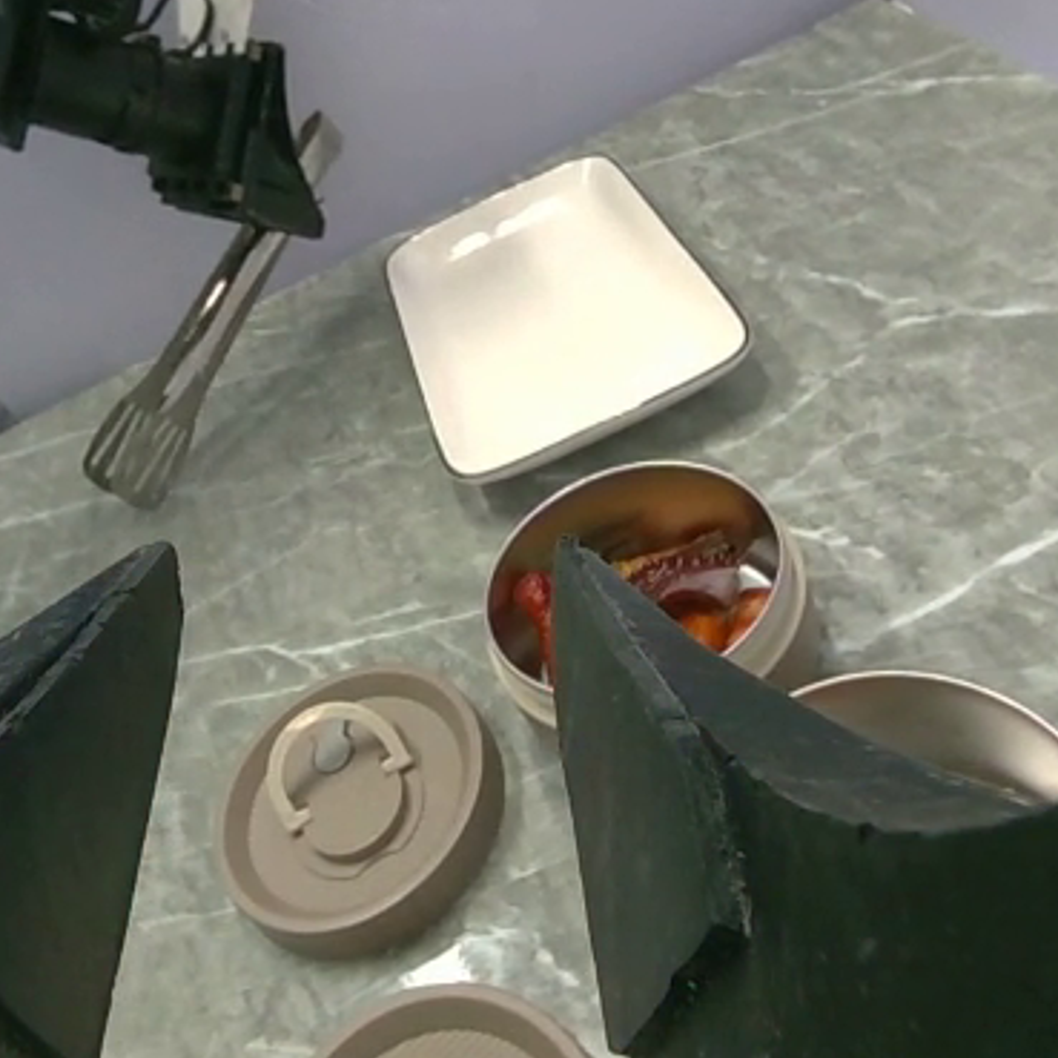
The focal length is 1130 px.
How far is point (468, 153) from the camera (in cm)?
81.1
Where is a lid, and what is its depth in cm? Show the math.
Location: (368, 798)
Edges: (262, 925), (464, 697)
Size in the image = √((464 - 262)² + (925 - 697)²) = 305 px
Physical size ≈ 11.0 cm
Distance = focal length × physical size / size in the image = 1130 × 11.0 / 305 = 40.8 cm
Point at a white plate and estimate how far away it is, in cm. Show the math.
Location: (560, 316)
Edges: (418, 376), (686, 252)
Size in the image = √((686 - 418)² + (376 - 252)²) = 295 px
Physical size ≈ 15.1 cm
Distance = focal length × physical size / size in the image = 1130 × 15.1 / 295 = 57.8 cm
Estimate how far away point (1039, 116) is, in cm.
58.1
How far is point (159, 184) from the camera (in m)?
0.652
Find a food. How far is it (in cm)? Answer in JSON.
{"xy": [695, 577], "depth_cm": 39.8}
